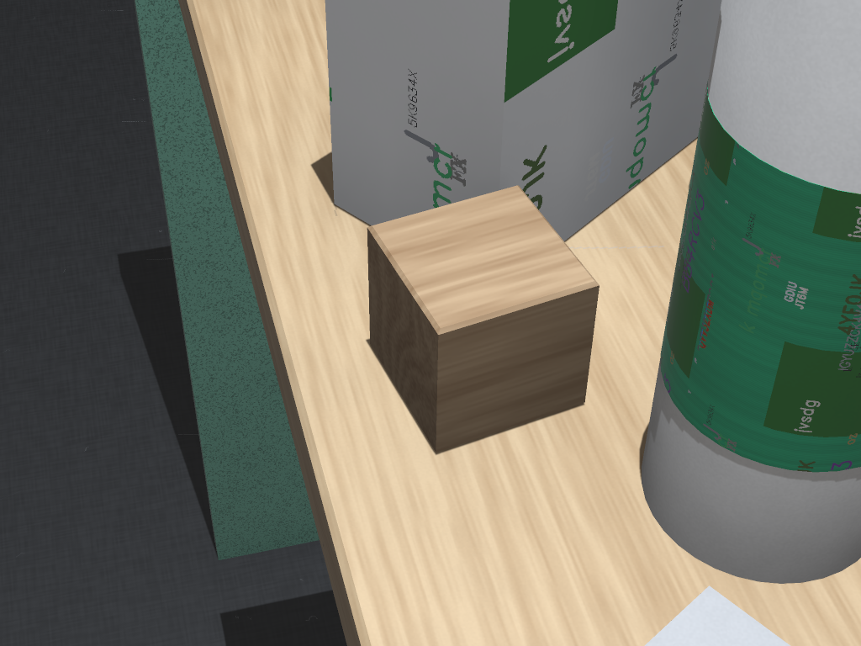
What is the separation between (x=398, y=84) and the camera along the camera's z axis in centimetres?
38.3

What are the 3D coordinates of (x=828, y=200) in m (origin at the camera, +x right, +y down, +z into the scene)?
(0.072, -0.022, 0.257)

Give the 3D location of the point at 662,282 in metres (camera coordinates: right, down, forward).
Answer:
(0.067, -0.012, 0.410)

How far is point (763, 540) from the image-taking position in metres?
0.323

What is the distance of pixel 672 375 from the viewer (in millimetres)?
318

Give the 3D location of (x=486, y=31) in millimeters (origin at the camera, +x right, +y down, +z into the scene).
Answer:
(14, -72, 349)

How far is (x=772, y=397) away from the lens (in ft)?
0.963

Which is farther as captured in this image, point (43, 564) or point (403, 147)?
point (43, 564)

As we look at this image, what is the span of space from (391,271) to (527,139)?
0.184 ft

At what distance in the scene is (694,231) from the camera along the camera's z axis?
0.955ft

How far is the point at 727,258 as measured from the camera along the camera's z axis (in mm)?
281

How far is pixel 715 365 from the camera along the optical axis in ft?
0.981

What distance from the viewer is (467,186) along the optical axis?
1.265ft

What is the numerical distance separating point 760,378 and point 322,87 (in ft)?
0.771

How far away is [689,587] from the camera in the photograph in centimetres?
33.2

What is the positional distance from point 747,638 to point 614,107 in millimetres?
183

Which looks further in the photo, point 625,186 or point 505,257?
point 625,186

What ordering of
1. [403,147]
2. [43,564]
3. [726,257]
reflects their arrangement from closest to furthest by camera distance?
[726,257] < [403,147] < [43,564]

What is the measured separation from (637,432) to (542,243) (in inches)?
2.21

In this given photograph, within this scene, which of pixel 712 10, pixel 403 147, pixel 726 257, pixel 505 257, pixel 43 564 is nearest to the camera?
pixel 726 257

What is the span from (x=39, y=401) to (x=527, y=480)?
987 mm

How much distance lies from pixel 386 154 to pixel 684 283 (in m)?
0.127

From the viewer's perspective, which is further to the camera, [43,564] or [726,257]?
[43,564]
